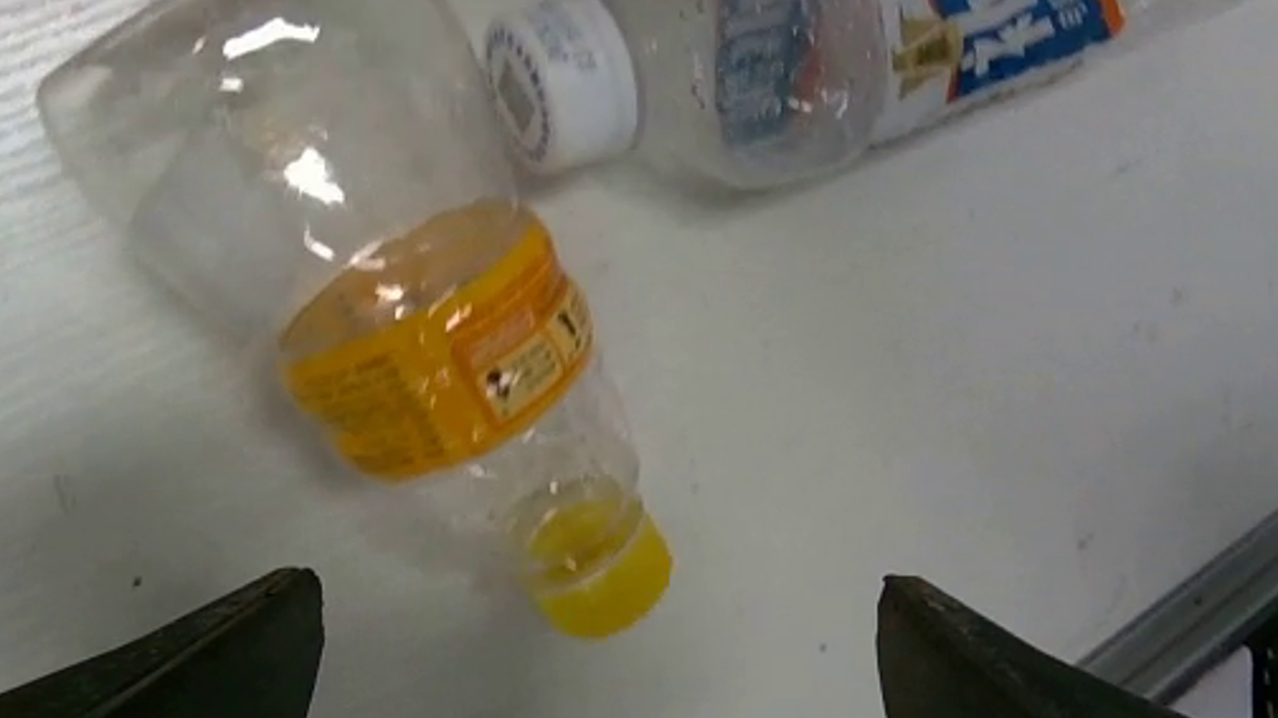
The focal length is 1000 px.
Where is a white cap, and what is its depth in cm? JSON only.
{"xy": [556, 57], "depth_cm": 17.5}
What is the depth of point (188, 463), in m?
0.201
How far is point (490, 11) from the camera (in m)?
0.209
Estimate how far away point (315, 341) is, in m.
0.171
